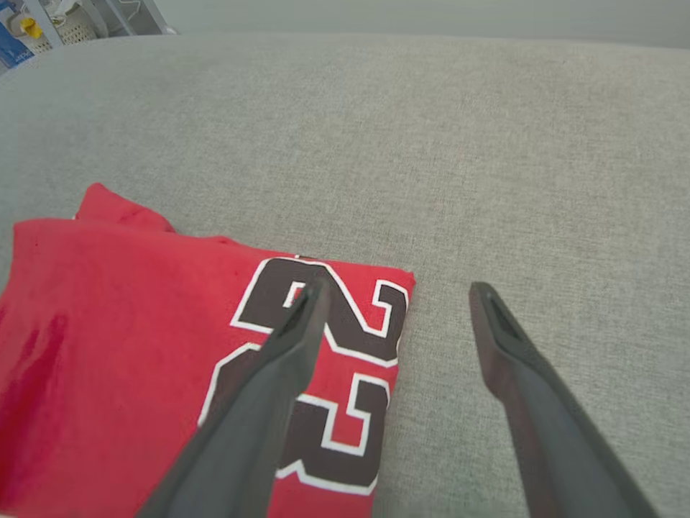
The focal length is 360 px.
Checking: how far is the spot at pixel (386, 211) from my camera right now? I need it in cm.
Approx. 20.2 cm
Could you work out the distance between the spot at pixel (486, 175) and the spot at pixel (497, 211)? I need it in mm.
Approx. 26 mm
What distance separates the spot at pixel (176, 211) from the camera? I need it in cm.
Approx. 23.9 cm
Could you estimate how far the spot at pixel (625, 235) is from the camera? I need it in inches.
Approx. 6.6 in
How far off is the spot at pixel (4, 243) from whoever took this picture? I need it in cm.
Approx. 26.8 cm
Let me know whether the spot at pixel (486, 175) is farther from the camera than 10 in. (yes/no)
No
